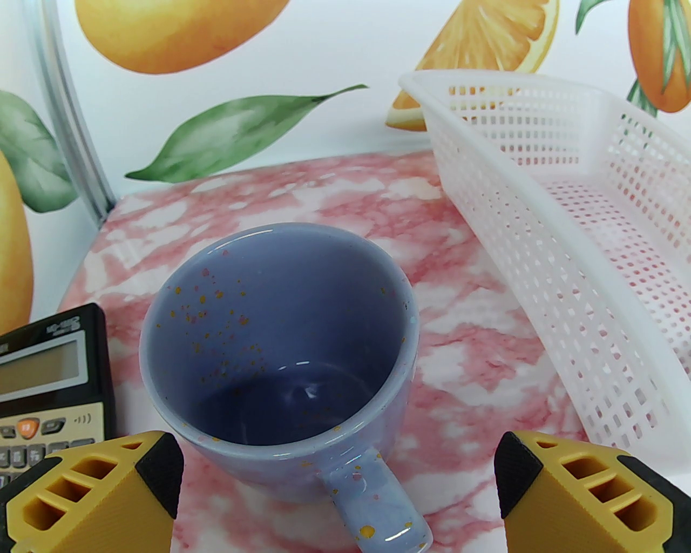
Tell me whether the blue cup is left or right of the end effector.
left
How far must I push the gripper forward so the fingertips line up with the blue cup in m?
0.081
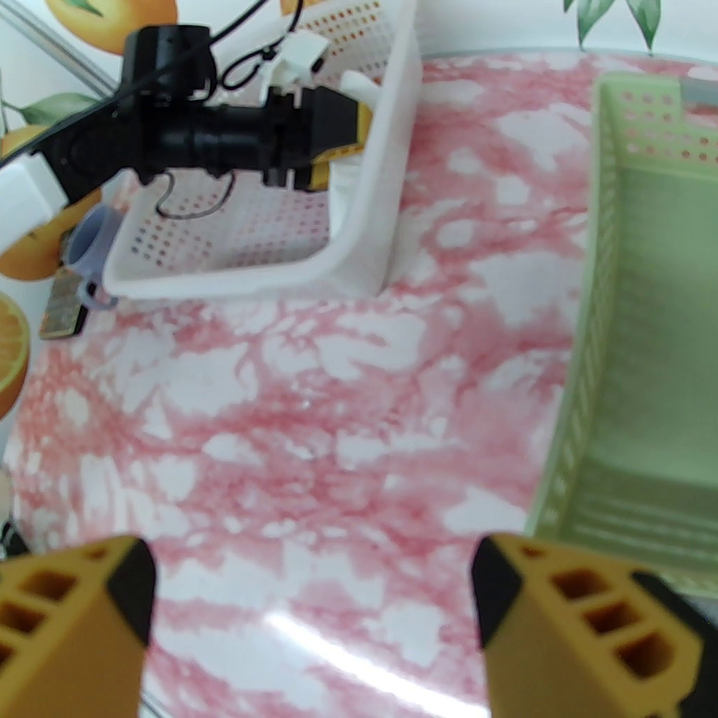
Tell me whether the green basket near (667, 470) is left or right of the end effector.
right
How far must I push the gripper forward so the fingertips line up with the white perforated plastic basket near (268, 242) in m?
0.372
